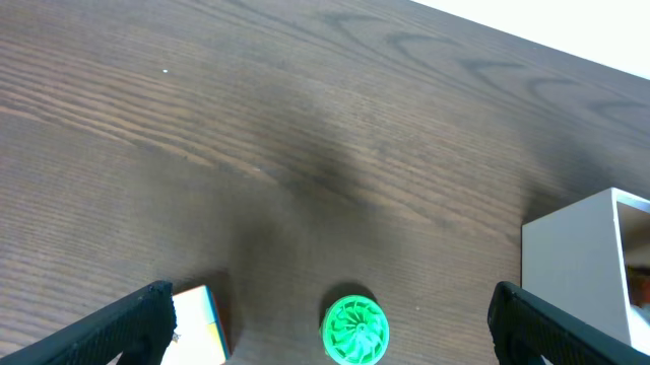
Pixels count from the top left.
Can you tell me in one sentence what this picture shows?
A black two-fingered gripper is over a brownish-grey wood-grain surface with a round green object, a partly hidden block with a white face and coloured side, and an open white box at the right edge.
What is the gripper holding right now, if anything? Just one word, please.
Nothing
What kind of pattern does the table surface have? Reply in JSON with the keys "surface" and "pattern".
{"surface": "table", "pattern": "wood grain"}
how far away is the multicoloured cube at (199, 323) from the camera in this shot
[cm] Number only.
20.8
